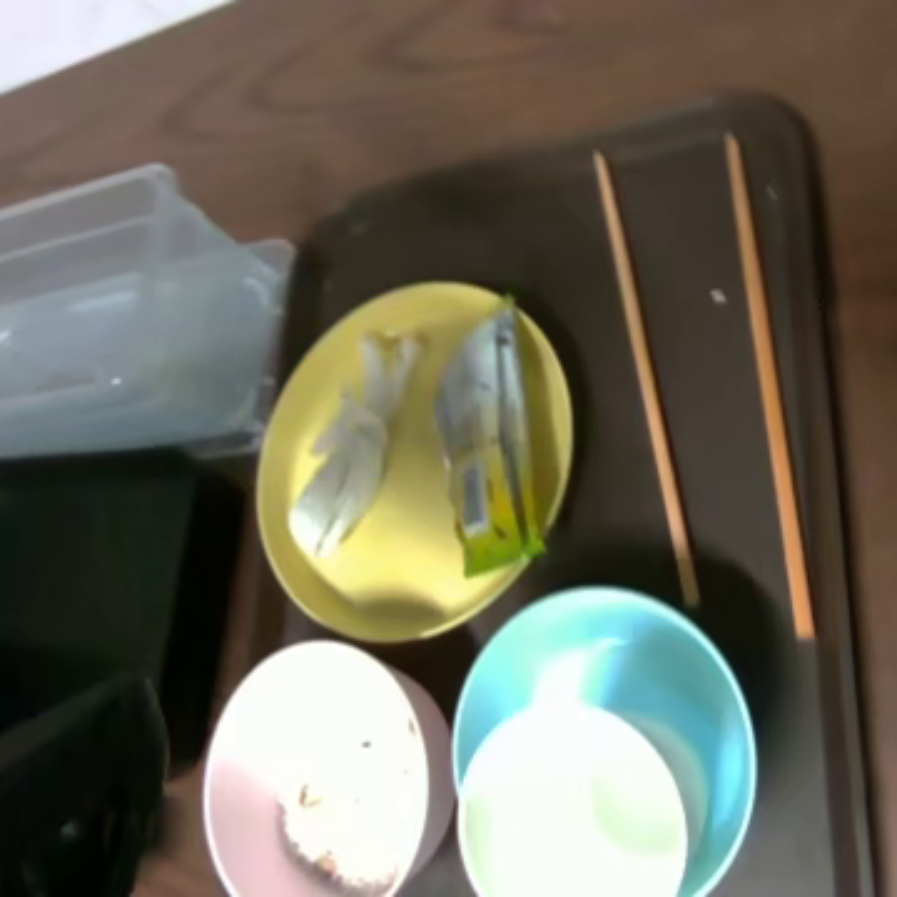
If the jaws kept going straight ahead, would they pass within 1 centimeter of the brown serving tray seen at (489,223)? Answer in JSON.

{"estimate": false}

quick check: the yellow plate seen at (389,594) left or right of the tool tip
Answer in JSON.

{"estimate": "left"}

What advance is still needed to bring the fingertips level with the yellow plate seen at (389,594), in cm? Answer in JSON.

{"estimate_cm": 26.5}

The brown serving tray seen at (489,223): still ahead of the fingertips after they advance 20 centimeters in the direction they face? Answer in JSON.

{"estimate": true}

